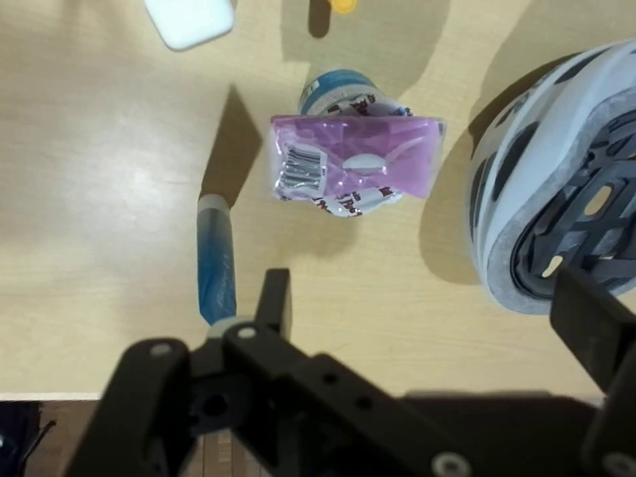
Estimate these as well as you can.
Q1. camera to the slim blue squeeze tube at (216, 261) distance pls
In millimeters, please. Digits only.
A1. 370

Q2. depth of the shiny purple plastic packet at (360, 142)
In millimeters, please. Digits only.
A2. 304

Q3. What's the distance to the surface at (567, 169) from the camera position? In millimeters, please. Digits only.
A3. 323

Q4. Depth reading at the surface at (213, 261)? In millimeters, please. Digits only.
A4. 366

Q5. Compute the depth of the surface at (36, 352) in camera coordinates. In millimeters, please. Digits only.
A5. 521

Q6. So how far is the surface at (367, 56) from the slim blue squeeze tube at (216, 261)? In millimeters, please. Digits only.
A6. 199

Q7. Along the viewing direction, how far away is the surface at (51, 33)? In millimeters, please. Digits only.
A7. 335

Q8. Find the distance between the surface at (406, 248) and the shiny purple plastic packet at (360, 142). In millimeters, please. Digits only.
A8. 244

